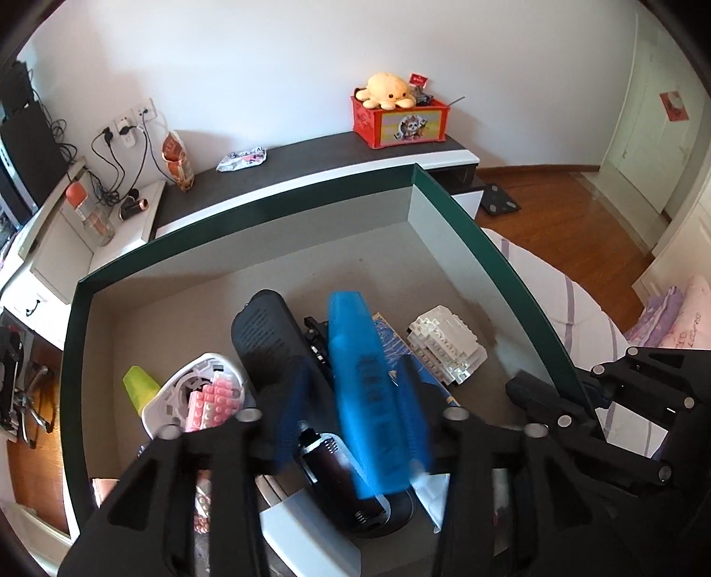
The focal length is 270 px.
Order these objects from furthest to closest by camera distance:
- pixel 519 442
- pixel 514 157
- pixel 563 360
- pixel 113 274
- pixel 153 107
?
1. pixel 514 157
2. pixel 153 107
3. pixel 113 274
4. pixel 563 360
5. pixel 519 442

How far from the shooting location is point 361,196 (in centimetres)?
18.5

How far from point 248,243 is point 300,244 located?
3.9 centimetres

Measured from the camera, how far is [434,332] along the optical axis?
0.136 m

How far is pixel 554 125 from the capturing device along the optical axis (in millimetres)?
1221

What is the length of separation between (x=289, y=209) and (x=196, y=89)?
936mm

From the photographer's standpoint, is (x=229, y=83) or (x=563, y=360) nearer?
(x=563, y=360)

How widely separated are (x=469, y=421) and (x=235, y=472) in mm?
69

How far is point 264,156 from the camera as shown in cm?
87.3

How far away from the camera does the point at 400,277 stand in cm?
19.1

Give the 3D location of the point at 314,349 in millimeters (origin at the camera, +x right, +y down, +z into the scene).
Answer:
(-18, 30, 140)

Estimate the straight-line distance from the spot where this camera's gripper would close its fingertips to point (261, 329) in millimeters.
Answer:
53

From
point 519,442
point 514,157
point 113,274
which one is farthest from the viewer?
point 514,157

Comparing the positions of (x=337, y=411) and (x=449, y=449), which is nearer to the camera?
(x=449, y=449)

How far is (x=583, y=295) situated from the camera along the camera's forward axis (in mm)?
174

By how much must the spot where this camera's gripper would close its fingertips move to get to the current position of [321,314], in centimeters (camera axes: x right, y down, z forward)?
(-1.8, -2.1, 4.6)

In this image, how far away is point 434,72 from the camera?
858mm

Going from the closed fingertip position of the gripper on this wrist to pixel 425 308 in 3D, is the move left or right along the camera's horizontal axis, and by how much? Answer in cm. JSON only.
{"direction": "right", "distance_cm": 5.1}

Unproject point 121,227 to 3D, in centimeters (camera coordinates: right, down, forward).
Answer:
(-80.3, -23.1, 70.0)

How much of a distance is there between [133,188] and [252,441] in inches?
47.26

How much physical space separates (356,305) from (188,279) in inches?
5.28

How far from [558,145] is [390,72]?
5.071 feet

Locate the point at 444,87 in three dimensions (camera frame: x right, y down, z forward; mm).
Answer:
(432, -930, 927)

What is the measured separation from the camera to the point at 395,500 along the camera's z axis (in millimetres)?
92

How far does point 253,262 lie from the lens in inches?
7.75

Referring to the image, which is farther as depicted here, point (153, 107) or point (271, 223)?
point (153, 107)

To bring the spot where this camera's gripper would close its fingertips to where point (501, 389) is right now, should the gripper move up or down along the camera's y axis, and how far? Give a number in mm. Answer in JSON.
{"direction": "down", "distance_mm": 24}
